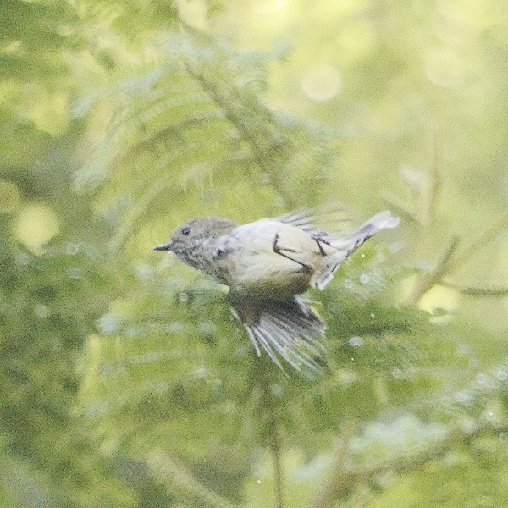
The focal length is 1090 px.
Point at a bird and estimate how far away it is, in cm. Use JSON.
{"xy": [273, 275], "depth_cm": 40.7}
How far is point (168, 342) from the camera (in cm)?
46.0
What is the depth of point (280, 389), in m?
0.455
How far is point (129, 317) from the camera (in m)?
0.458
